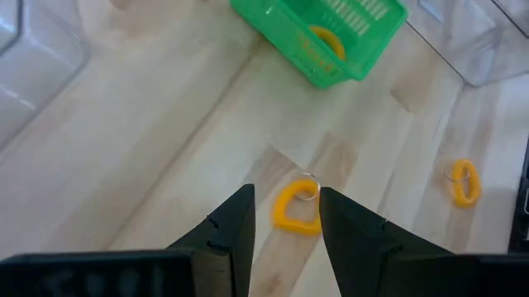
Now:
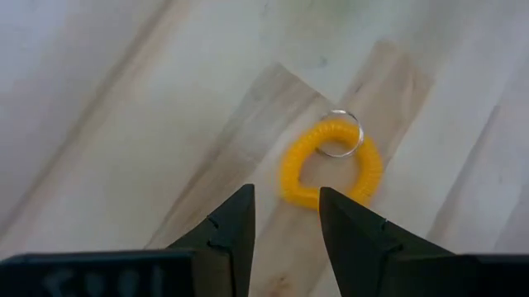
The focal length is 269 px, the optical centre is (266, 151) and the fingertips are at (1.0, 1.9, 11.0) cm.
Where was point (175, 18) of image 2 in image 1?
[216, 119]
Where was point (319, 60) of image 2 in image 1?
[294, 144]
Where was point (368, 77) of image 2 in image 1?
[321, 153]
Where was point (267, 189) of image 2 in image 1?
[264, 221]
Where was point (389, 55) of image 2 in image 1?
[333, 141]
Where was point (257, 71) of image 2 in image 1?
[259, 150]
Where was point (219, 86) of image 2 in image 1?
[237, 159]
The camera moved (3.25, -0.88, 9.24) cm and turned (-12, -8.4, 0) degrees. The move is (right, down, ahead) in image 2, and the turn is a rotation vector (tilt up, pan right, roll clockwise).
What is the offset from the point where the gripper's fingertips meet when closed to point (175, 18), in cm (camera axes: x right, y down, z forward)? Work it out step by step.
In image 1: (216, 119)
Lens distortion: small
Without the rotation = (216, 119) rotated by (12, 8.4, 0) degrees = (255, 60)
Parallax in x = 255 - 175 = 80 px
Pixels from centre = 255 - 266 = -11 px
Depth = (focal length * move right - pixels from centre * move ahead) / parallax = (269 * 3.25 - (-11) * 9.24) / 80 = (874.25 - (-101.64)) / 80 = 975.89 / 80 = 12.2 cm
Right of the camera = (x - centre x) * depth / focal length = (175 - 266) * 12.2 / 269 = -4.1 cm
Down from the camera = (y - centre y) * depth / focal length = (18 - 151) * 12.2 / 269 = -6.0 cm
From the fingertips = (right, down, depth) - fingertips = (-4.1, -6.0, 12.2) - (1.0, 1.9, 11.0) = (-5.1, -7.9, 1.2) cm
Between the fingers? no
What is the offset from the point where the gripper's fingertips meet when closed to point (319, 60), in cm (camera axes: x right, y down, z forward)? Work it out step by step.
In image 1: (294, 144)
Lens distortion: small
Without the rotation = (294, 144) rotated by (12, 8.4, 0) degrees = (336, 85)
Parallax in y = 85 - 60 = 25 px
Pixels from centre = 85 - 151 = -66 px
Depth = (focal length * move down - pixels from centre * move ahead) / parallax = (269 * (-0.88) - (-66) * 9.24) / 25 = (-236.72 - (-609.84)) / 25 = 373.12 / 25 = 14.9 cm
Right of the camera = (x - centre x) * depth / focal length = (319 - 266) * 14.9 / 269 = 2.9 cm
Down from the camera = (y - centre y) * depth / focal length = (60 - 151) * 14.9 / 269 = -5.0 cm
From the fingertips = (right, down, depth) - fingertips = (2.9, -5.0, 14.9) - (1.0, 1.9, 11.0) = (1.9, -6.9, 3.9) cm
Between the fingers? no
